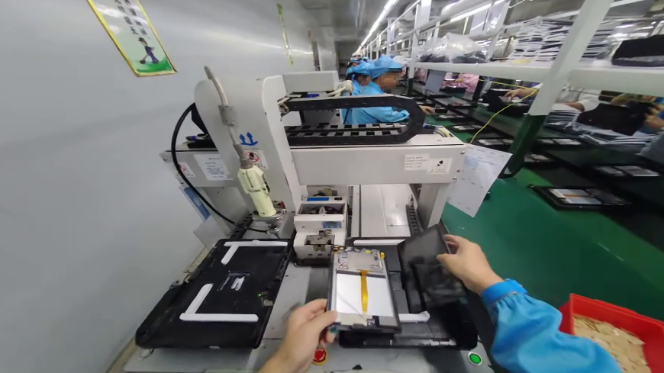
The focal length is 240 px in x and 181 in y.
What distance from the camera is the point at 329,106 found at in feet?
1.618

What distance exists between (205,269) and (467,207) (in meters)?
0.665

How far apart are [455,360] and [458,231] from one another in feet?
1.249

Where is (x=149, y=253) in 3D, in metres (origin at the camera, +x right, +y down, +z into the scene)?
(-0.938, 0.469, 1.311)

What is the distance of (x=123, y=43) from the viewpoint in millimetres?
1168

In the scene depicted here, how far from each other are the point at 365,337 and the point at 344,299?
8.6 cm

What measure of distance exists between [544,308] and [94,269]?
74.66 inches

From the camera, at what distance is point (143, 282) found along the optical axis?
1.293 metres

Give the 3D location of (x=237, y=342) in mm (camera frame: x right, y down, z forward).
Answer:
(-157, 346, 393)

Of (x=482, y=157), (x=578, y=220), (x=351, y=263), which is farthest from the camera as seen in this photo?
(x=578, y=220)

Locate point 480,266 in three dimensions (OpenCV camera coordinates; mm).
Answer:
(229, 162, 339)

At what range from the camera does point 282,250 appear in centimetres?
60.7

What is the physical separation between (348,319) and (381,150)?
414 mm

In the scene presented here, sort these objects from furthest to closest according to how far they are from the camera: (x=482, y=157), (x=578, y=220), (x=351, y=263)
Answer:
(x=578, y=220)
(x=482, y=157)
(x=351, y=263)

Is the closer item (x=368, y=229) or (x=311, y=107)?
(x=311, y=107)

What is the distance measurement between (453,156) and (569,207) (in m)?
0.548

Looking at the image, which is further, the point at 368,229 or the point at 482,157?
the point at 368,229

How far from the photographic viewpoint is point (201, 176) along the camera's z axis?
0.610 metres

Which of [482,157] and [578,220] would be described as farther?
[578,220]

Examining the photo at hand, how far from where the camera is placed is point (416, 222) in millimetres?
730

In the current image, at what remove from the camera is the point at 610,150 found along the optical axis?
3.677ft

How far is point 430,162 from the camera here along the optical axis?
517 mm

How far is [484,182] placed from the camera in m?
0.520
